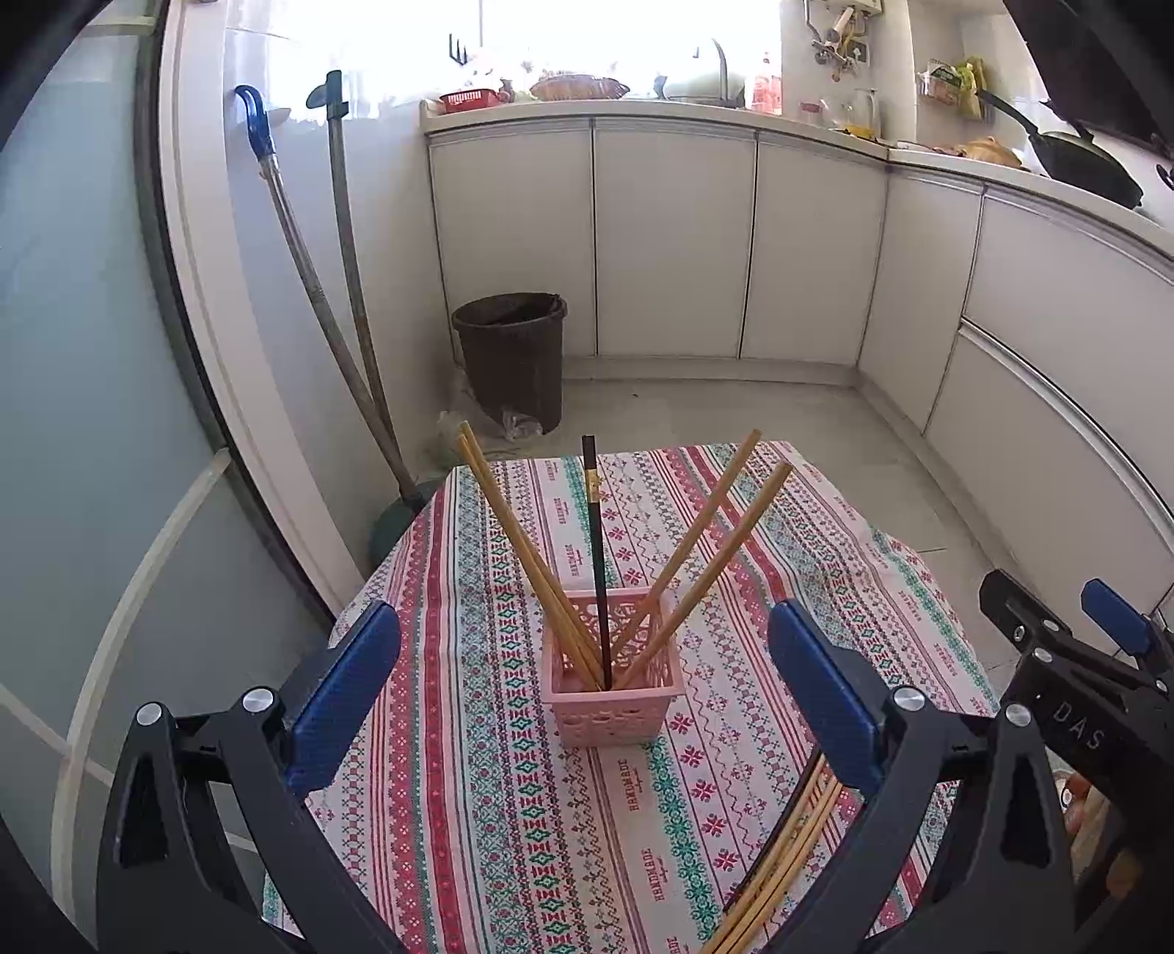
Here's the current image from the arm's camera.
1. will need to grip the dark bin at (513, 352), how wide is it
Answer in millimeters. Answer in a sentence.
The dark bin at (513, 352) has a width of 219 mm.
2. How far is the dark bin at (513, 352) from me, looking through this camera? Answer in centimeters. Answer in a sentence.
The z-distance from the camera to the dark bin at (513, 352) is 89.4 cm.
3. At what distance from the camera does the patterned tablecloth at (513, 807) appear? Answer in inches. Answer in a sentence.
Measured from the camera, the patterned tablecloth at (513, 807) is 9.7 in away.
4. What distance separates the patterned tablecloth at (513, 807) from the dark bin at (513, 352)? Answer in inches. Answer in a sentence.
The 3D distance between the patterned tablecloth at (513, 807) and the dark bin at (513, 352) comes to 32.1 in.
